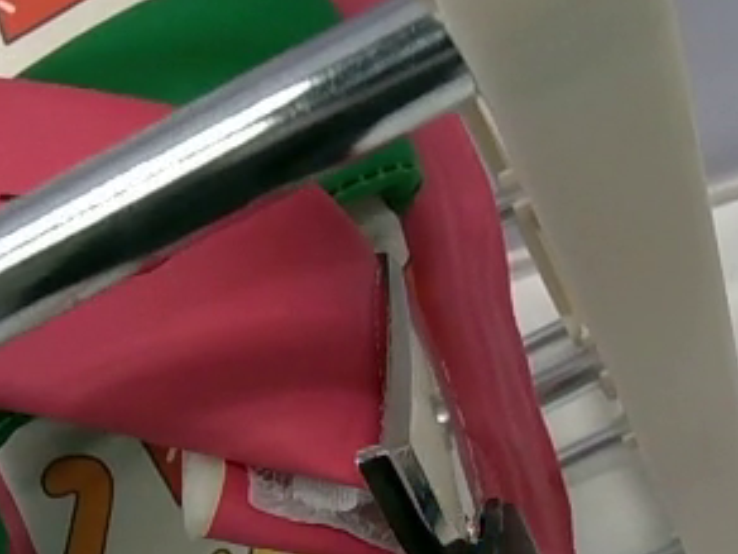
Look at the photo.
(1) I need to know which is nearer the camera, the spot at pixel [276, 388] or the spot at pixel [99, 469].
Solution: the spot at pixel [276, 388]
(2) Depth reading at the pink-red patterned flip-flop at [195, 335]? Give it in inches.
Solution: 4.5 in
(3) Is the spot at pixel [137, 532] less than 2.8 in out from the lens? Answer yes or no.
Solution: no
